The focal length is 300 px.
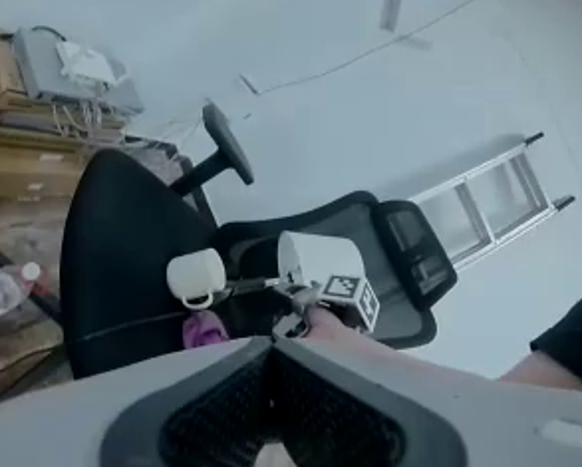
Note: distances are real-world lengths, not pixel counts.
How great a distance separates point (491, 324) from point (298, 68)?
166.4 cm

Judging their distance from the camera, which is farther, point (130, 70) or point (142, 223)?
point (130, 70)

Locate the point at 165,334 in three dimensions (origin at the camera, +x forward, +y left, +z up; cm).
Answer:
(48.8, 21.2, -18.0)

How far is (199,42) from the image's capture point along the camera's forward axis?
3.107 feet

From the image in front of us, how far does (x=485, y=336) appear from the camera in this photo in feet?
4.82

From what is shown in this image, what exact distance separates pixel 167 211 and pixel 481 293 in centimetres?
153.2

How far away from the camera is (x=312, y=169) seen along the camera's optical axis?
1513 mm

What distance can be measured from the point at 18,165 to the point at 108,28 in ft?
1.64

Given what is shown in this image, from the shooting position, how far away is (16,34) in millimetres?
473

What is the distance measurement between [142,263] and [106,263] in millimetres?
79

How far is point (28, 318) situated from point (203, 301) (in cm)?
54.8

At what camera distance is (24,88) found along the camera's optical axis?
0.50m

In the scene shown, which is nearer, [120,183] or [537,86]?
[120,183]

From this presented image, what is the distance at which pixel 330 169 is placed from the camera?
149.9 centimetres

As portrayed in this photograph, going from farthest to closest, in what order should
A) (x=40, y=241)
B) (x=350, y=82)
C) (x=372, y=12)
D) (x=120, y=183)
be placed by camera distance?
(x=350, y=82)
(x=372, y=12)
(x=40, y=241)
(x=120, y=183)

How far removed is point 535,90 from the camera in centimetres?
127.3

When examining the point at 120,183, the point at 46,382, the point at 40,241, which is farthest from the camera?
the point at 40,241

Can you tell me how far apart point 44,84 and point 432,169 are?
1580mm

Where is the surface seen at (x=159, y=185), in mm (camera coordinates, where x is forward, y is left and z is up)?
(584, 273, 96)

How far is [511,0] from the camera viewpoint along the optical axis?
1184 mm

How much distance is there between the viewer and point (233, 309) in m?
0.81

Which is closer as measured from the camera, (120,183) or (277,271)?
(120,183)

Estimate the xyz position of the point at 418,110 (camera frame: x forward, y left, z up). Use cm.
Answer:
(138.4, -65.1, 60.4)
